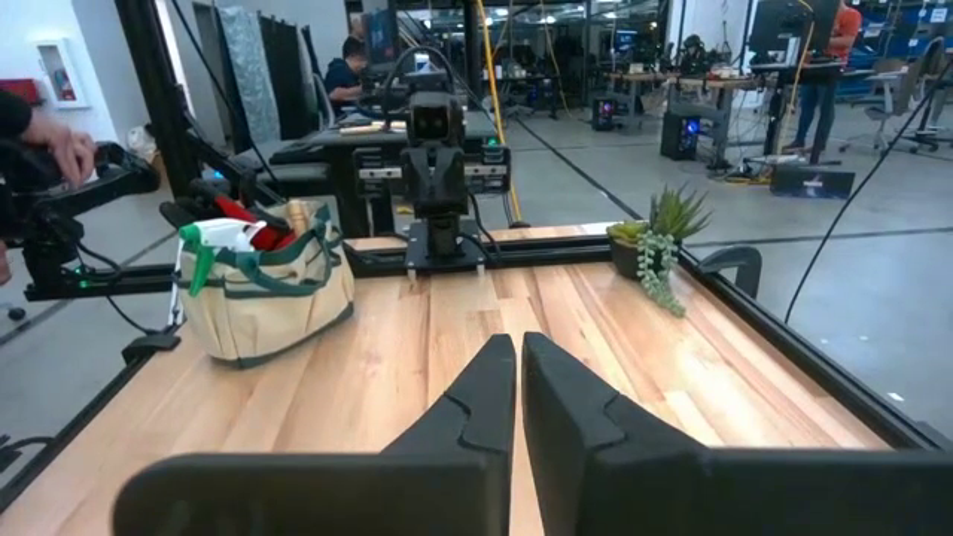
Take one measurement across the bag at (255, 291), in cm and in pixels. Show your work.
True span ≈ 18.0 cm
Edges: (188, 319), (344, 256)
Apparent span = √((344 − 188)² + (319 − 256)²) = 168 px
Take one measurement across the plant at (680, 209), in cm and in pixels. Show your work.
True span ≈ 7.9 cm
Edges: (680, 188), (680, 243)
Apparent span = 243 − 188 = 55 px
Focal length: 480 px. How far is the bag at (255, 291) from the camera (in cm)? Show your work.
Depth = focal length × true span / apparent span = 480 × 18.0 / 168 = 51.4 cm
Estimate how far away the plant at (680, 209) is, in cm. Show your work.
Depth = focal length × true span / apparent span = 480 × 7.9 / 55 = 68.9 cm
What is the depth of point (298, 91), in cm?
538.6
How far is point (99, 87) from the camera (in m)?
4.870
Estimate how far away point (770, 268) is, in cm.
269.4
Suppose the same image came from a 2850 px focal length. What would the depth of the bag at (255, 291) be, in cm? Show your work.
Depth = focal length × true span / apparent span = 2850 × 18.0 / 168 = 305.4 cm
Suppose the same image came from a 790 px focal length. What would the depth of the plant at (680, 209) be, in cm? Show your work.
Depth = focal length × true span / apparent span = 790 × 7.9 / 55 = 113.5 cm
